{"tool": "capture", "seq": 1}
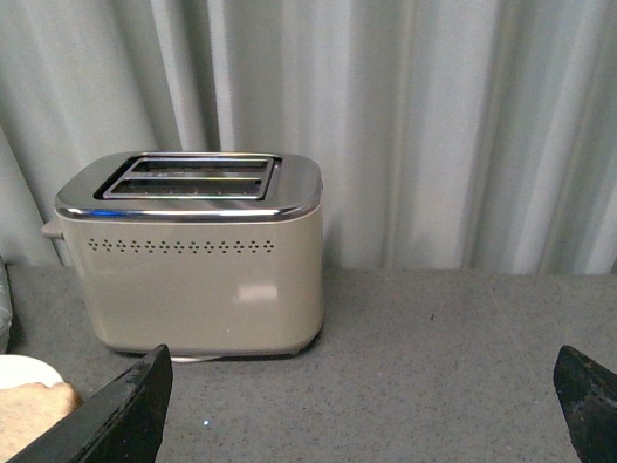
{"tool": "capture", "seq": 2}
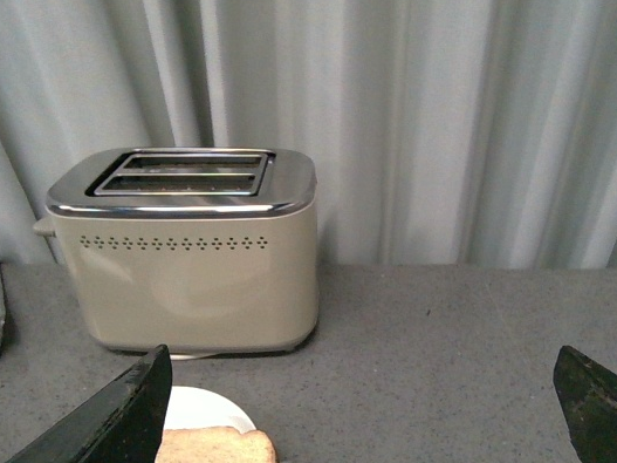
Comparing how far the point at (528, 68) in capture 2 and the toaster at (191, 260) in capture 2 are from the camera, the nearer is the toaster at (191, 260) in capture 2.
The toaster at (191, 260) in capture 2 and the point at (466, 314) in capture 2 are 33.2 centimeters apart.
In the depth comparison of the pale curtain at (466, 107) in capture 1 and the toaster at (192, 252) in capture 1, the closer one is the toaster.
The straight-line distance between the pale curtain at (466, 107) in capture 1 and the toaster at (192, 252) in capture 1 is 35.5 centimeters.
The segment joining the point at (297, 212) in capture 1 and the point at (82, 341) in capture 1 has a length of 31.1 centimeters.
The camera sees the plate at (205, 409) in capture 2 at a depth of 42.2 centimeters.
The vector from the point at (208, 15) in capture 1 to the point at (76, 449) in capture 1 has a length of 55.4 centimeters.
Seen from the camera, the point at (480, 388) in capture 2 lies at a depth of 45.1 centimeters.
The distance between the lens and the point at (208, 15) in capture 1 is 54.1 centimeters.
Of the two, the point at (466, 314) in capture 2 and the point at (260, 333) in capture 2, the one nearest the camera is the point at (260, 333) in capture 2.
